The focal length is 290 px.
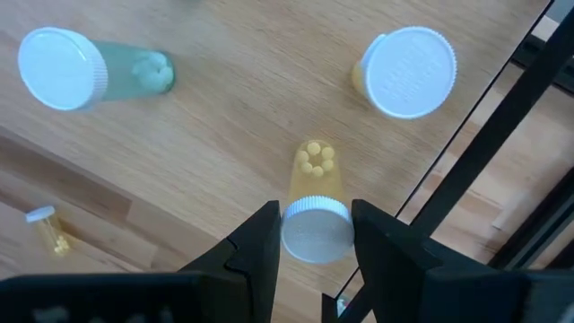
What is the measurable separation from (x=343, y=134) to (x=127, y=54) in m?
0.103

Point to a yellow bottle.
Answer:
[316,170]

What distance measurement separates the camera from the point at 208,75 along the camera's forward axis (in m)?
0.152

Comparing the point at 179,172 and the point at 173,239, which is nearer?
the point at 179,172

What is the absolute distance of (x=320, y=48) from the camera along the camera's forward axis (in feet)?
0.472

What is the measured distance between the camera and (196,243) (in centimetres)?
35.2

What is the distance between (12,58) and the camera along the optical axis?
0.512 feet

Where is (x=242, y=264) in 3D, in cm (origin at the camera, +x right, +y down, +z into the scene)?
(-1.1, 2.2, 6.1)

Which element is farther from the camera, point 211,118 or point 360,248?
point 211,118

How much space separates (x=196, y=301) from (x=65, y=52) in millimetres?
95

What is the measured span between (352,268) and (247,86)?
122mm

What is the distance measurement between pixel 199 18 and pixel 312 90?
0.220 feet

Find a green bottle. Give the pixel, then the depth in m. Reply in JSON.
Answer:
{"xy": [58, 56], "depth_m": 0.090}

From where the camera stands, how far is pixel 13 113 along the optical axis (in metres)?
0.165

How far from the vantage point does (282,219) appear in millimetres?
102

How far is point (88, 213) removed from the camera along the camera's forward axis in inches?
13.85

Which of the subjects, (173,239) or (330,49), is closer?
(330,49)

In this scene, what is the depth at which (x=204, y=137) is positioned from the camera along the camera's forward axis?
16.0 cm

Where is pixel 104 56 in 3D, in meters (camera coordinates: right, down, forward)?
(-0.063, -0.035, 0.096)
